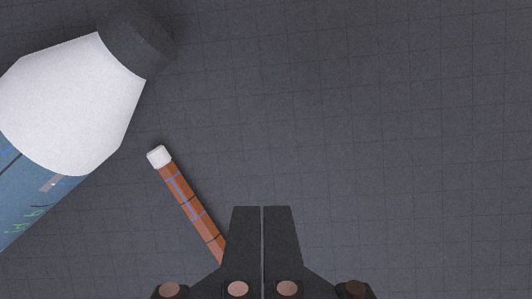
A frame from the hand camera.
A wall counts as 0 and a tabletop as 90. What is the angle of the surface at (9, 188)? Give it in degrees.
62 deg
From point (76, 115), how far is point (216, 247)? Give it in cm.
9 cm
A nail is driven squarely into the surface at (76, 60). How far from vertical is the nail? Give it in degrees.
33 deg
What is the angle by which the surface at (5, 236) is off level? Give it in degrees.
65 deg
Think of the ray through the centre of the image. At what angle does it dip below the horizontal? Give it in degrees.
73 deg
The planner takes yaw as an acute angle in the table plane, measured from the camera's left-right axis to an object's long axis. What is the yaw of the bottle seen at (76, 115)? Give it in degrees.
40 deg
